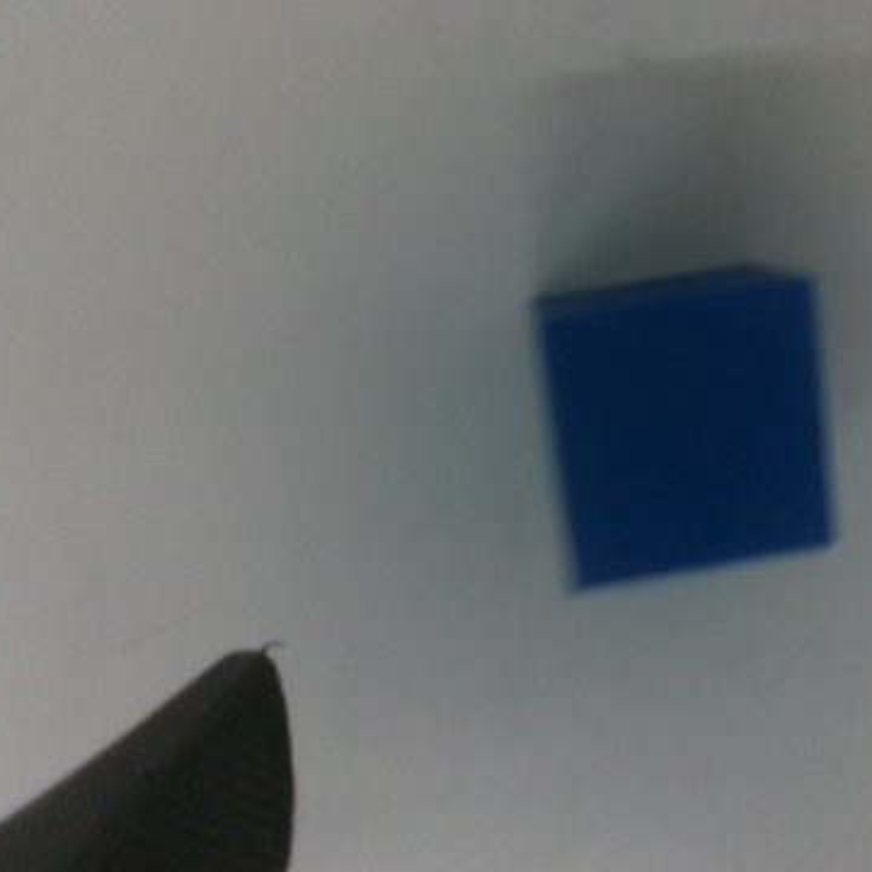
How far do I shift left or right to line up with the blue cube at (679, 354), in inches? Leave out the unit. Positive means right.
+0.4
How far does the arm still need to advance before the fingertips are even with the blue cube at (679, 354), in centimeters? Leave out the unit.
8.7
